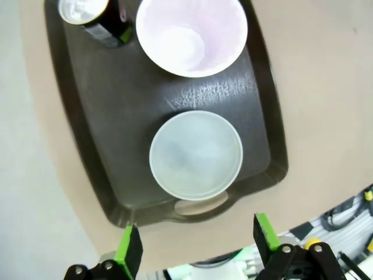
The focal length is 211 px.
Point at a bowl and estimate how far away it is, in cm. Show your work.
Pixel: (195, 155)
Edges: (159, 184), (237, 134)
Size in pixels = sqrt((237 - 159)^2 + (184 - 134)^2) = 93 px
Real size: about 11.3 cm
Depth = focal length * real size / size in pixels = 211 * 11.3 / 93 = 25.6 cm
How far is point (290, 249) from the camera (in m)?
0.090
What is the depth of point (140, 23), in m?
0.158
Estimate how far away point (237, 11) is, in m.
0.161
